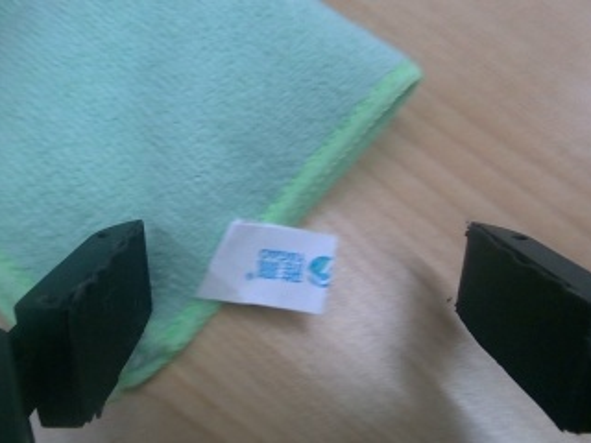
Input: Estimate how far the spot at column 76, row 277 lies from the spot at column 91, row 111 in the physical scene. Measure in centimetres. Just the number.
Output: 7.7
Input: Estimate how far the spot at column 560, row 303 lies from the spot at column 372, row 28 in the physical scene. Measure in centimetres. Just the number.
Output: 11.8
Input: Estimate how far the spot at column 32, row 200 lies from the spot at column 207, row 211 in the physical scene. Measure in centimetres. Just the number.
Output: 4.6
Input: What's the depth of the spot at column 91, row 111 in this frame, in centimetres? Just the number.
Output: 12.1
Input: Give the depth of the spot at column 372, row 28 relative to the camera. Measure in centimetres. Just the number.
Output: 14.9
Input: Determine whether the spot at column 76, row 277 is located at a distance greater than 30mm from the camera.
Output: Yes
